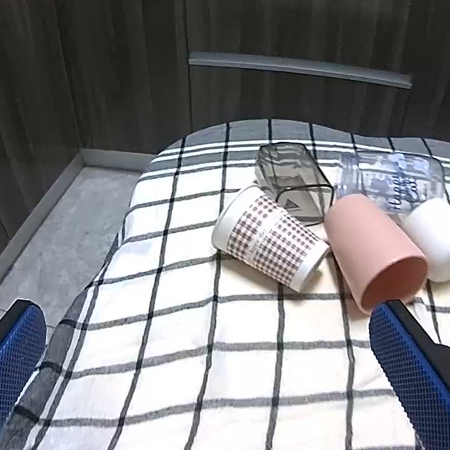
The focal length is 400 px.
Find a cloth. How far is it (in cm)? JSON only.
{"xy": [210, 425], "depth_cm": 25.7}
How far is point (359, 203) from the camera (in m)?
0.368
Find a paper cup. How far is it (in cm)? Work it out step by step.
Location: (256, 232)
Edge pixels: (225, 209), (313, 270)
Apparent size = sqrt((313 - 225)^2 + (270 - 209)^2) = 107 px
Actual size ≈ 9.5 cm
Depth = focal length * actual size / apparent size = 400 * 9.5 / 107 = 35.5 cm
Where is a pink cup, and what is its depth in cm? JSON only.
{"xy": [380, 264], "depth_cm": 29.6}
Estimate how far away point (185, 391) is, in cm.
28.0
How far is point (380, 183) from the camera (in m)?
0.399
